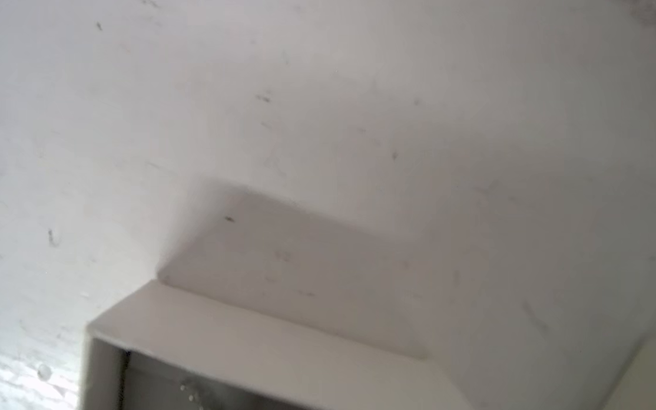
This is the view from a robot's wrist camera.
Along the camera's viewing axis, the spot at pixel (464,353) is 100 mm out.
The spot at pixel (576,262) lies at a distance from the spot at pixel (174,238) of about 93 mm.
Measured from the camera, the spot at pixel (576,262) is 101 mm away.
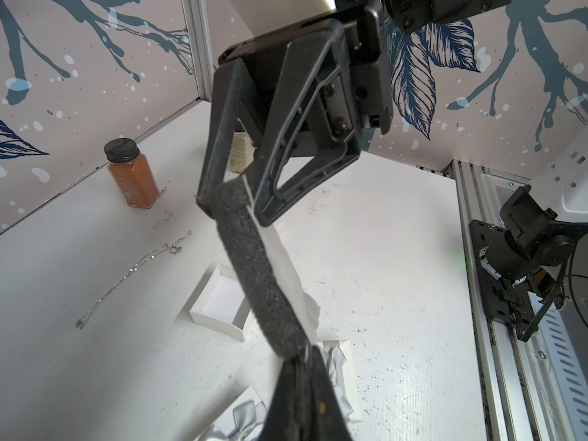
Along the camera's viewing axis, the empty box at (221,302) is 351 mm out.
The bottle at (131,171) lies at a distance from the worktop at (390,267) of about 436 mm.
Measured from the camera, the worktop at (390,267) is 413 mm away.
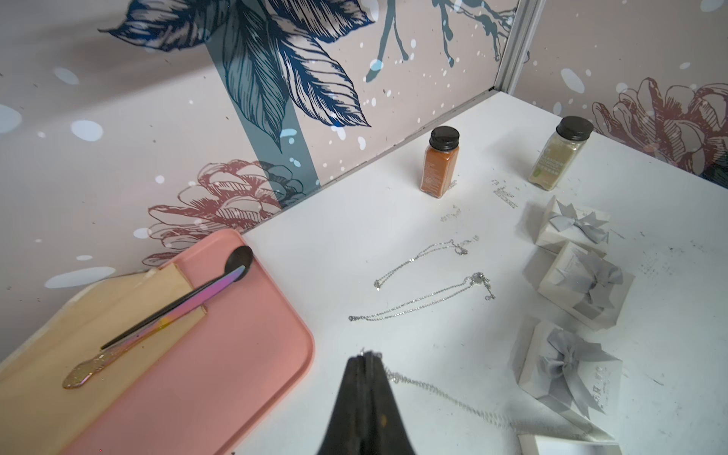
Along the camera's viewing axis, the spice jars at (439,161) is 395 mm out.
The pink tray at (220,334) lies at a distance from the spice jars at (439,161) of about 381 mm.
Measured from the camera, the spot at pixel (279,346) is 318 mm away.
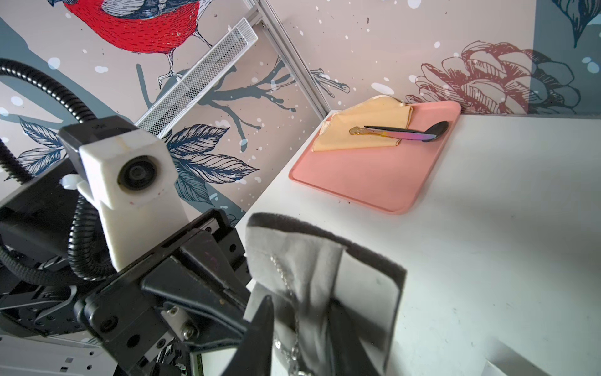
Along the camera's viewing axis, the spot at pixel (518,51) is 320 mm out.
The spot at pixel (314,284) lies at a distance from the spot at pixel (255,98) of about 683 mm.
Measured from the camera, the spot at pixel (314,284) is 85 mm away.
